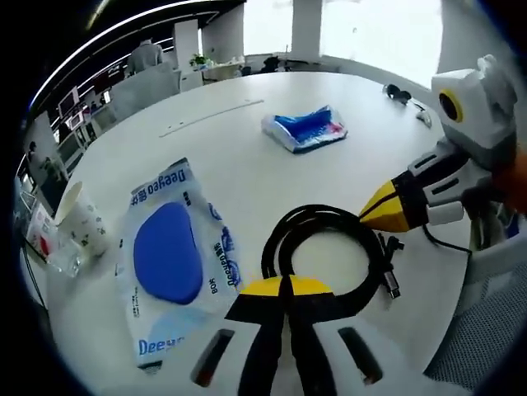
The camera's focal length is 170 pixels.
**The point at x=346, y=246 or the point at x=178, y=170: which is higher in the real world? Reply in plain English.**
The one that's higher is the point at x=178, y=170.

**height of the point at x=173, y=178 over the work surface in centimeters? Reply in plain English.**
The point at x=173, y=178 is 1.8 cm above the work surface.

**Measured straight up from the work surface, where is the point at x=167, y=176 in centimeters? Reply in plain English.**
The point at x=167, y=176 is 2.1 cm above the work surface.

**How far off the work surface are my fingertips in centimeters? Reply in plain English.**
The fingertips are 1.6 cm off the work surface.

